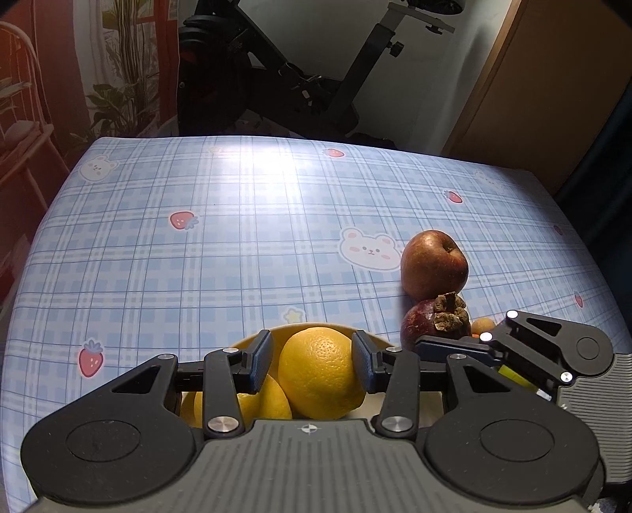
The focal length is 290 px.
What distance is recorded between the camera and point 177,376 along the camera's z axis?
8.5cm

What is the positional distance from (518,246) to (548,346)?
26.2 centimetres

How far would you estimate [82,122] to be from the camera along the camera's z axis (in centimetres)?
47.3

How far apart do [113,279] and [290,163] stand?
23.5 cm

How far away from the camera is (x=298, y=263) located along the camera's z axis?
257 mm

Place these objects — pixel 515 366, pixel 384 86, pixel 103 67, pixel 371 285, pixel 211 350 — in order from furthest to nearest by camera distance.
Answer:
pixel 384 86, pixel 103 67, pixel 371 285, pixel 211 350, pixel 515 366

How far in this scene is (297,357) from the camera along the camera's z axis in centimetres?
13.5

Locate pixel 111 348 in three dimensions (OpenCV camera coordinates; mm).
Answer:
(-151, 62, 178)

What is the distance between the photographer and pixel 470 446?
0.048 meters

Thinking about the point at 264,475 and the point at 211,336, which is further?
the point at 211,336

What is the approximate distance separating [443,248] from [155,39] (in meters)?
0.877

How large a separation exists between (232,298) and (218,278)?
2.2 centimetres

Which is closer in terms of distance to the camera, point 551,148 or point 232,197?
point 232,197

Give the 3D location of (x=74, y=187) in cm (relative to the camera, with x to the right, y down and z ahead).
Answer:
(-28.3, -9.4, 25.8)

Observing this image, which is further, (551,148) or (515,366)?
(551,148)

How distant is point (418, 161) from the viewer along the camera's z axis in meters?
0.403

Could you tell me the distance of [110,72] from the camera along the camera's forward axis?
1.549ft

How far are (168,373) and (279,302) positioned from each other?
155 mm

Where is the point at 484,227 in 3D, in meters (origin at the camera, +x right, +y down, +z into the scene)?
(0.229, -0.052, 0.343)

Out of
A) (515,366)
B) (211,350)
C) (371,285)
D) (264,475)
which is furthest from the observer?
(371,285)

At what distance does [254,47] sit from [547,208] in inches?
35.55

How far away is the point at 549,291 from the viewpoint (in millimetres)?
300

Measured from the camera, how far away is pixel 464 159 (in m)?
0.562
